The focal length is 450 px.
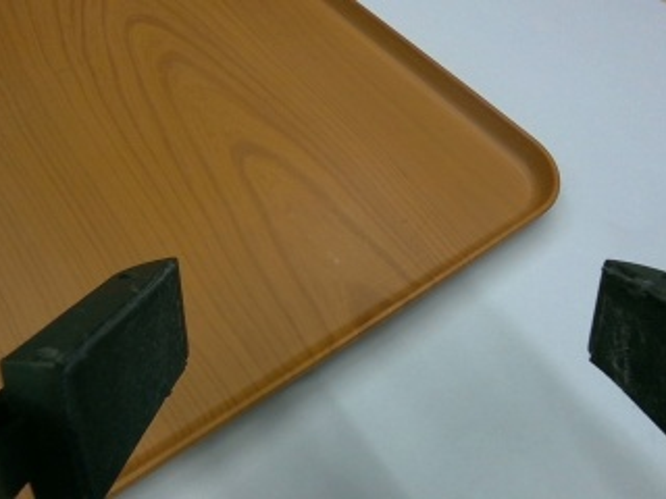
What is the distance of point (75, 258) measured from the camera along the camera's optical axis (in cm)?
18.5

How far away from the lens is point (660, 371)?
0.076 meters

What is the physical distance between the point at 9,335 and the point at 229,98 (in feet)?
0.495

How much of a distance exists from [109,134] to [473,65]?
0.214m

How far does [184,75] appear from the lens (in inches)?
10.02

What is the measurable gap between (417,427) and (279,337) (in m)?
0.059

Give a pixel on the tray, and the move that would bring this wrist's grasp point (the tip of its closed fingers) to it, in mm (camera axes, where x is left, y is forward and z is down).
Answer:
(492,233), offset (-59, 90, -13)

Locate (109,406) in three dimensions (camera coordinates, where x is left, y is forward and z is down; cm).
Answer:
(3.3, 6.8, 2.3)

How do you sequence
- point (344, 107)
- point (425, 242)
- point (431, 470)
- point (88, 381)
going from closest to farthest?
point (88, 381)
point (431, 470)
point (425, 242)
point (344, 107)

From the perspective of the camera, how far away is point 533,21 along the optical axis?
0.315m

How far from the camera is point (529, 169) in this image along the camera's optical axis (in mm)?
224

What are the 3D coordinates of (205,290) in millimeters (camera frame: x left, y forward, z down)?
(50, 180, 16)

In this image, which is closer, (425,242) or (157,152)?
(425,242)

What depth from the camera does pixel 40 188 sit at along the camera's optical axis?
0.205 metres

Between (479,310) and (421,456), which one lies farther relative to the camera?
(479,310)

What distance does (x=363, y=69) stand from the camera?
0.267 m

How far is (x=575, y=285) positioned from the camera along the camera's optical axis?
192 mm

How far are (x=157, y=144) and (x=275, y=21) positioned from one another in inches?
5.02
